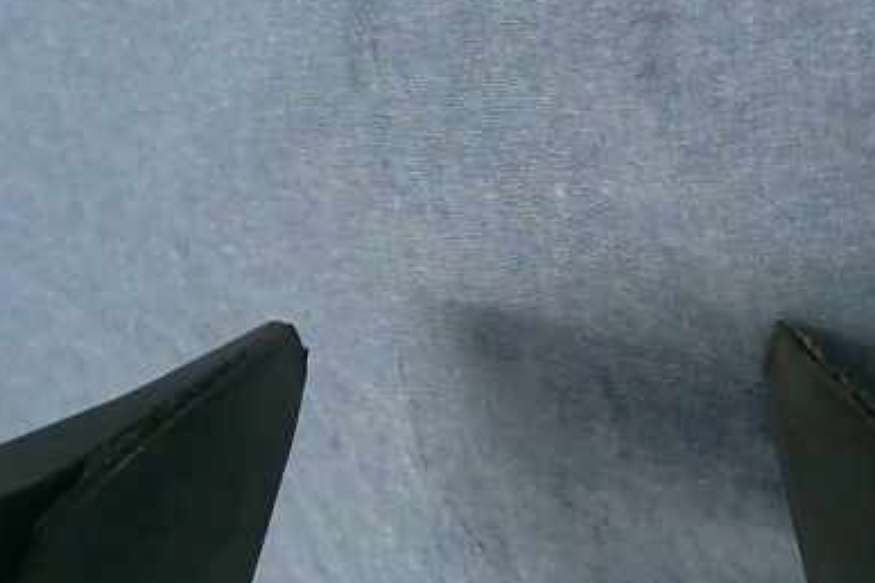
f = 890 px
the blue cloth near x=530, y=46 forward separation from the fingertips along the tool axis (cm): 4.1
